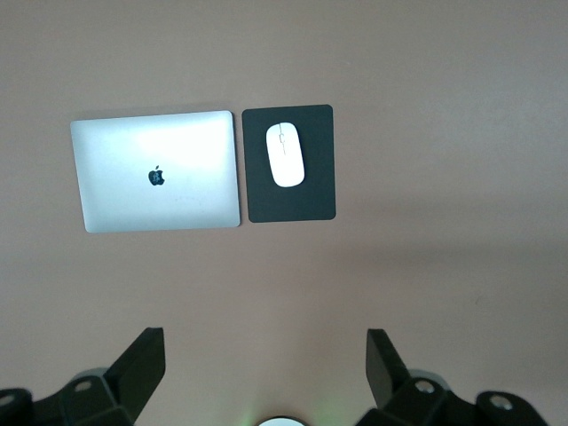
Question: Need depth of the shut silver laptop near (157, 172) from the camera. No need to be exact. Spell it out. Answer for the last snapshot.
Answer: Six hundred thirty-five millimetres

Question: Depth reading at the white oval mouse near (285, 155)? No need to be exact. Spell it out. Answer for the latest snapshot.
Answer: Six hundred seven millimetres

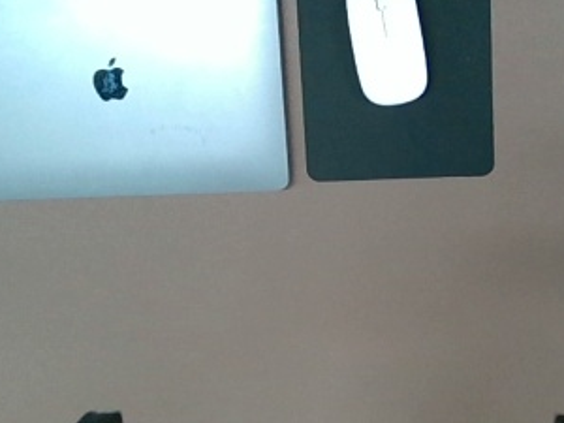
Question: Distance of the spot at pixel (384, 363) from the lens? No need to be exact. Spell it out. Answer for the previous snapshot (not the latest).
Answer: One hundred twenty-two millimetres

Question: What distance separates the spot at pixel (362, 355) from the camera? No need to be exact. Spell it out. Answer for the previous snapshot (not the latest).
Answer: Six hundred eighty-seven millimetres

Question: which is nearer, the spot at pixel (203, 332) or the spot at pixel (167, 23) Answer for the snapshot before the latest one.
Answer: The spot at pixel (167, 23)

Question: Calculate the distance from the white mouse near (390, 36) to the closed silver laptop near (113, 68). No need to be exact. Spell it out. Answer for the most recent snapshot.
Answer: Two hundred forty-one millimetres

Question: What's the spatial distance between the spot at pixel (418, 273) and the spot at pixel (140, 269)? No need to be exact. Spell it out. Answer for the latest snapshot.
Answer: Two hundred fifty-four millimetres

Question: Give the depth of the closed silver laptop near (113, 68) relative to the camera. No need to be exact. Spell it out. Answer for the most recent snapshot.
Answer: Six hundred forty-nine millimetres

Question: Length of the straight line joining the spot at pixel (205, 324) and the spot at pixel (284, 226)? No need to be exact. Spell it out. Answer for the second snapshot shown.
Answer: One hundred twenty millimetres

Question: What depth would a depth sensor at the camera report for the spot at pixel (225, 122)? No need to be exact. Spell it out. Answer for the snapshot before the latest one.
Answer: Six hundred fourteen millimetres

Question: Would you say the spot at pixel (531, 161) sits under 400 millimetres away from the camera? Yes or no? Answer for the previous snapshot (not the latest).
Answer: No

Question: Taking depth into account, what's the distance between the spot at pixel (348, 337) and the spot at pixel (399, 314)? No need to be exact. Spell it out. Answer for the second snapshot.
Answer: Fifty-two millimetres

